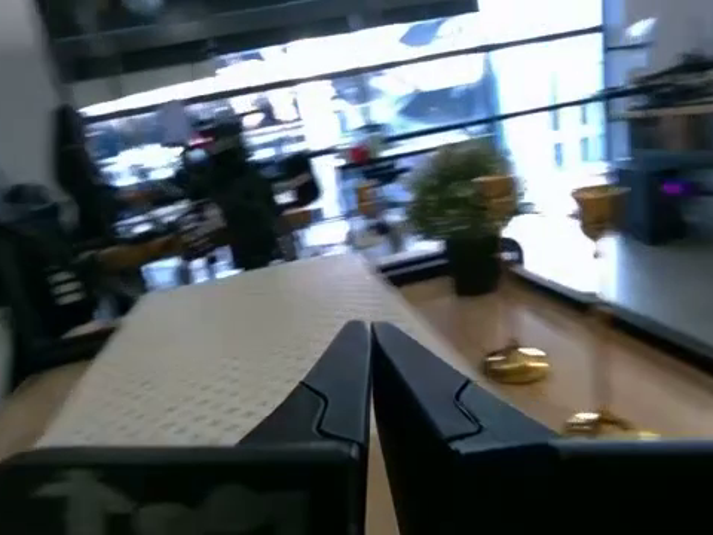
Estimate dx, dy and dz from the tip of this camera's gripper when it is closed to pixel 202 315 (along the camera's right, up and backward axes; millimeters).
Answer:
(-125, -19, -266)

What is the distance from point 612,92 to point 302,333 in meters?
4.150

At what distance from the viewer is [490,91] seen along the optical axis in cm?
388.5

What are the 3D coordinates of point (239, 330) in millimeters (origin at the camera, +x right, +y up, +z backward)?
(-81, -44, -335)

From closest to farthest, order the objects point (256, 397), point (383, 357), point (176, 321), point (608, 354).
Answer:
point (383, 357), point (256, 397), point (176, 321), point (608, 354)

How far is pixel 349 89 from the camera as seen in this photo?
12.361 feet

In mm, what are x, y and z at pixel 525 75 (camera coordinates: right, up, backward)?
(1318, 1507, -3866)

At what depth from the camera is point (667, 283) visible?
2.558m

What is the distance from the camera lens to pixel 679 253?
9.507ft

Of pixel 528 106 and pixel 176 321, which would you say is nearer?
pixel 176 321

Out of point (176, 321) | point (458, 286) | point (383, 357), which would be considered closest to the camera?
point (383, 357)

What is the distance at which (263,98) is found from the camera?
3717 millimetres

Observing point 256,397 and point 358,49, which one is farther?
point 358,49

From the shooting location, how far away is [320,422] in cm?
6.3

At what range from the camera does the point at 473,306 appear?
654 millimetres

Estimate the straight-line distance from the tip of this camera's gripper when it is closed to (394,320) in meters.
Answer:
0.198

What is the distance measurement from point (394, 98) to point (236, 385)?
383.7 centimetres

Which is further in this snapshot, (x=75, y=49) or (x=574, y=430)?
(x=75, y=49)

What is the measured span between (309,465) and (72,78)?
429.0cm

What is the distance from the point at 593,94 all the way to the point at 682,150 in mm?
1041

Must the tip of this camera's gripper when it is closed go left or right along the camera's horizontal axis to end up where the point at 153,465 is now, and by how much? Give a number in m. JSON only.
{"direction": "left", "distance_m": 0.019}

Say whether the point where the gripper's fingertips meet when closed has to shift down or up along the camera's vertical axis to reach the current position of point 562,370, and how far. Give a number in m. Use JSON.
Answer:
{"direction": "down", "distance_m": 0.079}

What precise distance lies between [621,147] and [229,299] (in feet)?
12.686

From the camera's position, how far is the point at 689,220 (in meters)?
3.131

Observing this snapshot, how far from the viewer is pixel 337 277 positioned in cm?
40.9

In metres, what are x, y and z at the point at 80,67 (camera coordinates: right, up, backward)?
(-2.047, 1.484, -3.488)

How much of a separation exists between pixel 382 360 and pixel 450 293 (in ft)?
2.107
